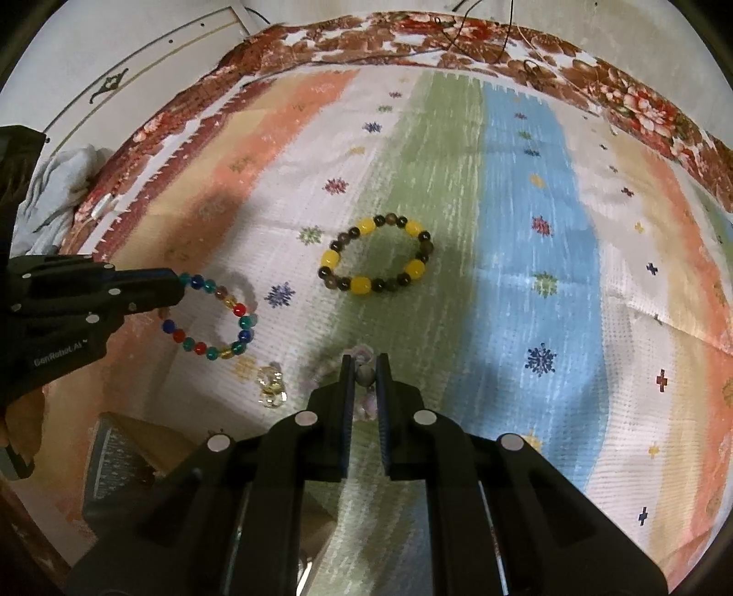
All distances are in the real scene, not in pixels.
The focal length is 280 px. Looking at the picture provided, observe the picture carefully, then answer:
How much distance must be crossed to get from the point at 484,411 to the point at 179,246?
302mm

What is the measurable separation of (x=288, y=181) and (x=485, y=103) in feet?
1.01

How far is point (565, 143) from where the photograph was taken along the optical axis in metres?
0.27

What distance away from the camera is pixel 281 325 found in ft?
0.63

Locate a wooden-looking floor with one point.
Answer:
(133, 440)

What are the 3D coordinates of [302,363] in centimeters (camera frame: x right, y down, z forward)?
(-4.2, 4.4, 17.7)

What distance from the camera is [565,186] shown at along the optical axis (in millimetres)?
228

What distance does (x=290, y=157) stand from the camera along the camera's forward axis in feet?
0.92

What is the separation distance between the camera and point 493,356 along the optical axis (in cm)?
16.6

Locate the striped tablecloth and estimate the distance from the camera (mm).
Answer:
(527, 229), 207 mm

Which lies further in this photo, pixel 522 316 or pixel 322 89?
pixel 322 89

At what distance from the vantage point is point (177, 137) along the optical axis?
0.38 m

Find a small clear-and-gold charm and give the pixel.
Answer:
(273, 390)

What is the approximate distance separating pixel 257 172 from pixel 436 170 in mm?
193

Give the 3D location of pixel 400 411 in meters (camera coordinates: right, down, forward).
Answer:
(0.011, 0.037, 0.086)

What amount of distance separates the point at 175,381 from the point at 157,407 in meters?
0.03

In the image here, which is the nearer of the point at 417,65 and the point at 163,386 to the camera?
the point at 163,386

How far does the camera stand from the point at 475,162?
0.25 meters

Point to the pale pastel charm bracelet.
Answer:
[366,407]

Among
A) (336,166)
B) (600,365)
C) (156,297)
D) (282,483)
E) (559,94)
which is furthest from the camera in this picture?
(559,94)

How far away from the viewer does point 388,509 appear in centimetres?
13.0
